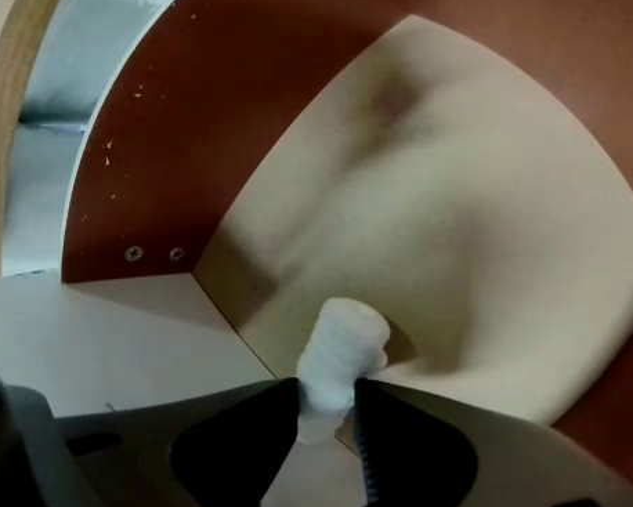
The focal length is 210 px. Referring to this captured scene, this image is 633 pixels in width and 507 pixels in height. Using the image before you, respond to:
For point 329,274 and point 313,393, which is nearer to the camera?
point 313,393

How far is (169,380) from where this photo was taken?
90 millimetres

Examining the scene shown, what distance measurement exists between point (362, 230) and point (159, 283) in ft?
0.494

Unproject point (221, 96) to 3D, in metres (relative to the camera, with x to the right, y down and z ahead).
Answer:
(-0.049, -0.082, 0.091)

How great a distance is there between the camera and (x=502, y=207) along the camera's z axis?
0.294 feet

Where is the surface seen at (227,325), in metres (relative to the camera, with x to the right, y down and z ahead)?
(-0.071, 0.056, 0.152)

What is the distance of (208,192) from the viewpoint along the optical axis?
5.14 inches

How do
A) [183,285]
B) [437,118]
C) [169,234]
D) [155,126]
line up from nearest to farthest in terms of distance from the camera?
[155,126] < [437,118] < [169,234] < [183,285]

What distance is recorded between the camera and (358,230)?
0.122 m

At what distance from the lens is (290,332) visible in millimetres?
139

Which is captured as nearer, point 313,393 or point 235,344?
point 313,393

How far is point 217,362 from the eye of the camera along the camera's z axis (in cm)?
12.0

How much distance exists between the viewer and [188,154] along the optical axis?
0.102 m

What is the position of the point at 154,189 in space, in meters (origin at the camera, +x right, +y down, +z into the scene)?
(-0.090, -0.037, 0.100)

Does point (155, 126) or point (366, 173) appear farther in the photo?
point (366, 173)

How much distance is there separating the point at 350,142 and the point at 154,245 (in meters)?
0.144

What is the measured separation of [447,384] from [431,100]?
173 millimetres

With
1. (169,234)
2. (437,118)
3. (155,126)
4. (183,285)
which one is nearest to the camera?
(155,126)

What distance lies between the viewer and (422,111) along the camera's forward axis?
10.6 centimetres

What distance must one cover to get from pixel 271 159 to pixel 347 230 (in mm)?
76

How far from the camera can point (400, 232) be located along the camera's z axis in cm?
11.2

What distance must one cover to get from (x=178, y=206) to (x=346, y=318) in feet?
0.400

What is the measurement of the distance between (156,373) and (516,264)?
20.6cm
